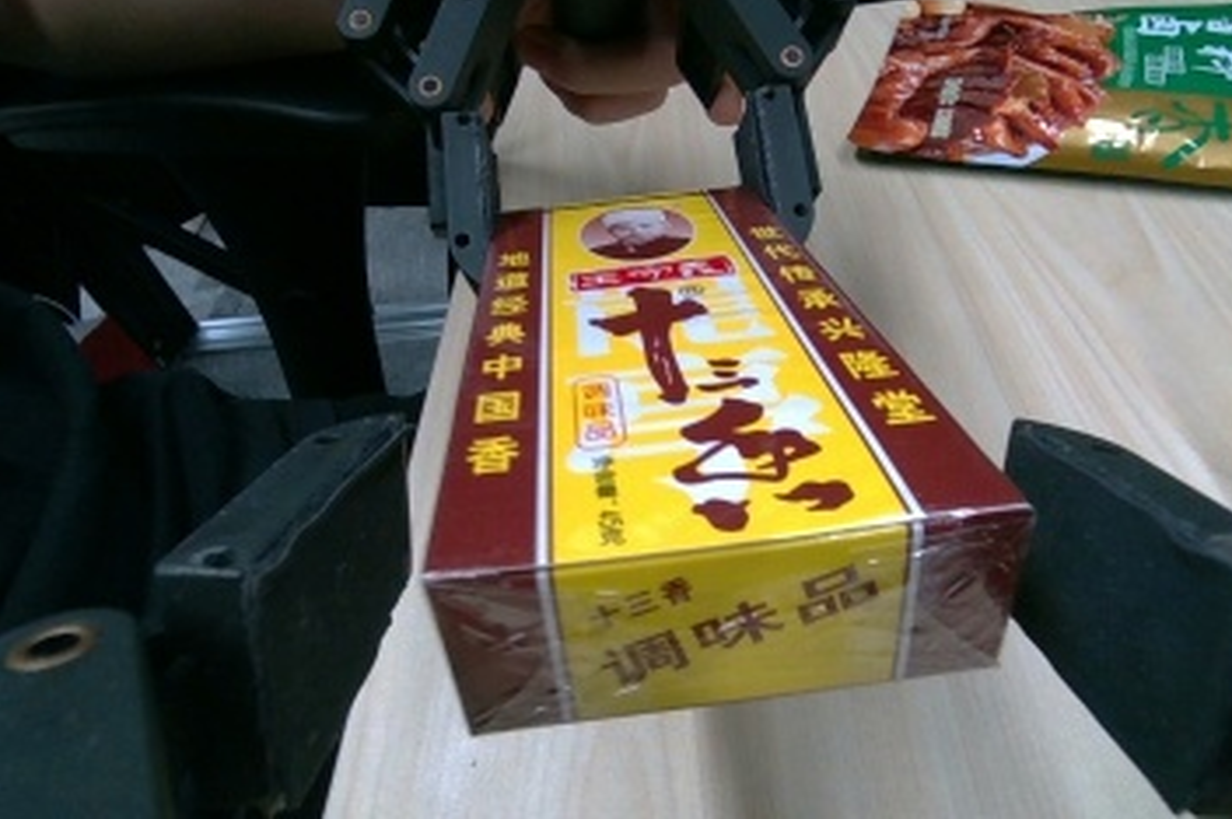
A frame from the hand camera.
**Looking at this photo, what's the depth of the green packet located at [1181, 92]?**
31.0 centimeters

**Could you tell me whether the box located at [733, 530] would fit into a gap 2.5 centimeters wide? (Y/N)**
N

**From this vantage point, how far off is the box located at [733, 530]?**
7.8 centimeters

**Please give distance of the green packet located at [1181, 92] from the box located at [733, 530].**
34.7 centimeters

